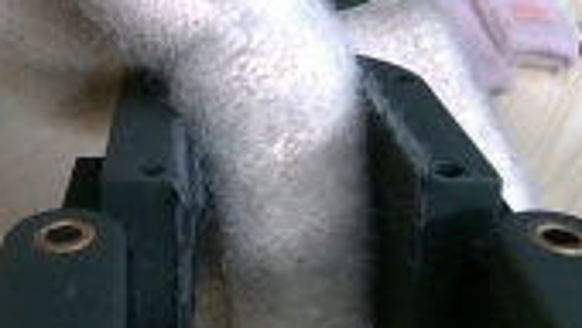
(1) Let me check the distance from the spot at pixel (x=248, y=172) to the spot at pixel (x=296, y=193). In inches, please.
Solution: around 0.2 inches
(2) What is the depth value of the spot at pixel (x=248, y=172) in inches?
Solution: around 3.3 inches
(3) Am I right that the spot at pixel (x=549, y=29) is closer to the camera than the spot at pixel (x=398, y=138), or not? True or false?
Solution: false
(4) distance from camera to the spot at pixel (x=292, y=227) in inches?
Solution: around 3.3 inches
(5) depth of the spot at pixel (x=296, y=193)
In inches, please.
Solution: around 3.3 inches
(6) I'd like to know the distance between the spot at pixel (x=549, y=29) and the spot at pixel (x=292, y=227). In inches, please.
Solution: around 13.1 inches
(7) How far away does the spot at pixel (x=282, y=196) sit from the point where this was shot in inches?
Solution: around 3.3 inches
